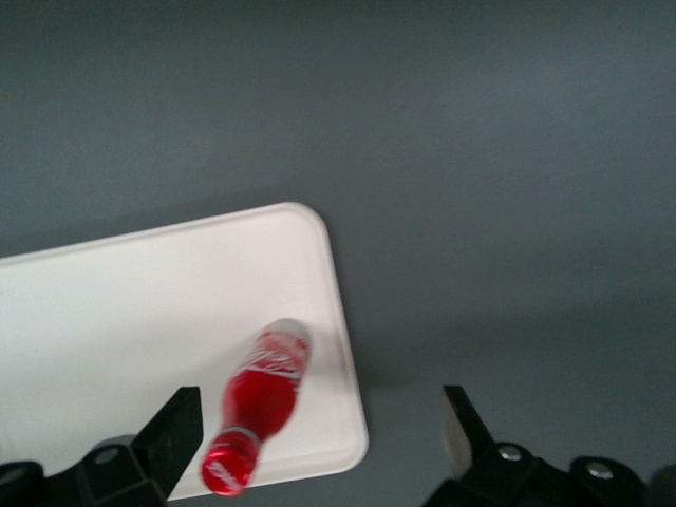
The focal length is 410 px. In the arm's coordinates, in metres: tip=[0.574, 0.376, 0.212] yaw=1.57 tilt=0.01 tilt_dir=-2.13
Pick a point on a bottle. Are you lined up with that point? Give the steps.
Bottle: at (261, 391)
Going straight down, the gripper lands at: (335, 283)
Error right in the image ≈ -0.044 m
Error up in the image ≈ -0.045 m
Image right, in the arm's axes = (cos(yaw), sin(yaw)) = (cos(1.57), sin(1.57)) = (0.001, 1.000)
Image up, in the arm's axes = (-sin(yaw), cos(yaw)) = (-1.000, 0.001)
Move = error right × image right + error up × image up = -0.044 × (0.001, 1.000) + (-0.045) × (-1.000, 0.001) = (0.045, -0.044) m
Target = tip + move = (0.574, 0.376) + (0.045, -0.044) = (0.619, 0.332) m
Length of the move = √(0.045² + (-0.044)²) = 0.063 m
Lined up (within 0.02 m)? 0.063 ≥ 0.02, so no
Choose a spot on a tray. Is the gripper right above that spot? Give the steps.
Tray: at (118, 321)
Going straight down, the gripper lands at: (335, 283)
Error right in the image ≈ -0.203 m
Error up in the image ≈ -0.033 m
Image right, in the arm's axes = (cos(yaw), sin(yaw)) = (cos(1.57), sin(1.57)) = (0.001, 1.000)
Image up, in the arm's axes = (-sin(yaw), cos(yaw)) = (-1.000, 0.001)
Move = error right × image right + error up × image up = -0.203 × (0.001, 1.000) + (-0.033) × (-1.000, 0.001) = (0.033, -0.203) m
Target = tip + move = (0.574, 0.376) + (0.033, -0.203) = (0.607, 0.173) m
Length of the move = √(0.033² + (-0.203)²) = 0.206 m
Lined up (within 0.02 m)? 0.206 ≥ 0.02, so no
